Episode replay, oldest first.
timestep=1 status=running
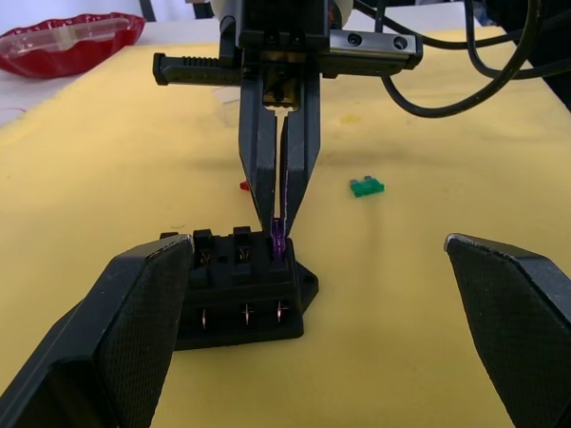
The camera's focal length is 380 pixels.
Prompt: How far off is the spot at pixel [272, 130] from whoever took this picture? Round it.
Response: I'd estimate 16 centimeters.

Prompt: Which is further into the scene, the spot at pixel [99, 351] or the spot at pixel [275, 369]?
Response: The spot at pixel [275, 369] is the farther one.

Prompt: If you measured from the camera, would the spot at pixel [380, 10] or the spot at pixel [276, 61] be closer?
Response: Looks like the spot at pixel [276, 61].

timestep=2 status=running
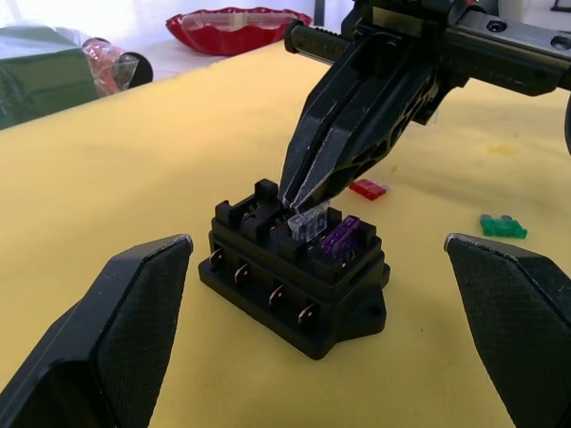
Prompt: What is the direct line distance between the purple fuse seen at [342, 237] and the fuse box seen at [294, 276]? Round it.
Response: It comes to 2 centimeters.

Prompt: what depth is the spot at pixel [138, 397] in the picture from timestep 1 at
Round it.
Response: Estimated at 7 centimeters.

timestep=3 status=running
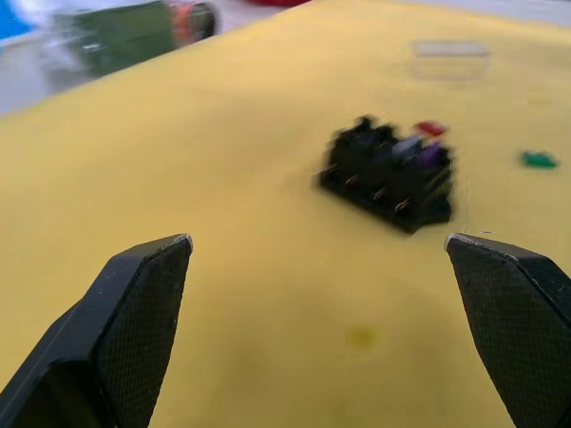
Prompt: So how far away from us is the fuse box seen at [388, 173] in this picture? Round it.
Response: About 19 centimeters from the camera.

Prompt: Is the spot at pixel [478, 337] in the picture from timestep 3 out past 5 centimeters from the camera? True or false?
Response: true

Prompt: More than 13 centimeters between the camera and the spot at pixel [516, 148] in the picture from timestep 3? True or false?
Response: true

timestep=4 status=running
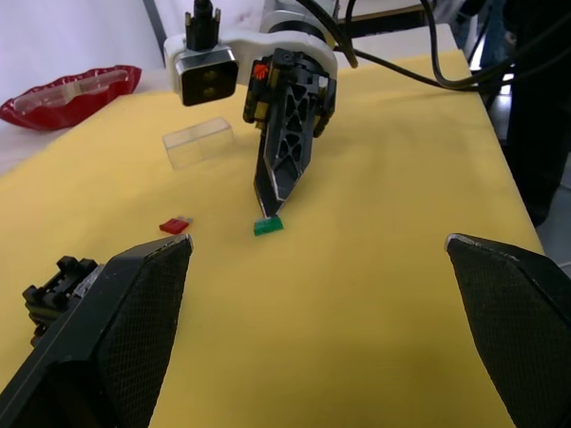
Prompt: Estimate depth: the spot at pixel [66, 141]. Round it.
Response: Estimated at 51 centimeters.

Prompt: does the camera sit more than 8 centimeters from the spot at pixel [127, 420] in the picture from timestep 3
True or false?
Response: false

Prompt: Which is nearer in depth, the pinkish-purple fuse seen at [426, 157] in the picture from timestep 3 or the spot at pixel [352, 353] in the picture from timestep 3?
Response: The spot at pixel [352, 353] in the picture from timestep 3, by the look of it.

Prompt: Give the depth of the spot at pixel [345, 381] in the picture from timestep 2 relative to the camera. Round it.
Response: 12 centimeters from the camera.

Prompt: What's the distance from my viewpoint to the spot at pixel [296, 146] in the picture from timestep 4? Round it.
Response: 24 centimeters from the camera.

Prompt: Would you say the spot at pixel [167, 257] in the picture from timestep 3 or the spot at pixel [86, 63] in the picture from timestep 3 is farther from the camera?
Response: That's the spot at pixel [86, 63] in the picture from timestep 3.

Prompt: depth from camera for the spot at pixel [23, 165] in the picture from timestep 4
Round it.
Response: That's 46 centimeters.

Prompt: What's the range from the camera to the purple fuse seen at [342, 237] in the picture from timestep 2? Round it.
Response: Roughly 13 centimeters.

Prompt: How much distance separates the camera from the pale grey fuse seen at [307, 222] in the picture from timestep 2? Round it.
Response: The depth is 13 centimeters.

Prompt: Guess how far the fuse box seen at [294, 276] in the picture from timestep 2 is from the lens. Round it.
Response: About 13 centimeters.

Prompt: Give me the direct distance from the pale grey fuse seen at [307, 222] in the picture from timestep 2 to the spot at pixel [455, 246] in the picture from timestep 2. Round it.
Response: I get 5 centimeters.

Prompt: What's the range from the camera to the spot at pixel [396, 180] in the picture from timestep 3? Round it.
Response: Somewhere near 19 centimeters.

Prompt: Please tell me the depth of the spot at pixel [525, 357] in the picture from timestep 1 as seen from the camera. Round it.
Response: About 7 centimeters from the camera.

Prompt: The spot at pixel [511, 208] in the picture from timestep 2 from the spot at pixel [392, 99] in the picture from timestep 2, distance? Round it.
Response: 11 centimeters

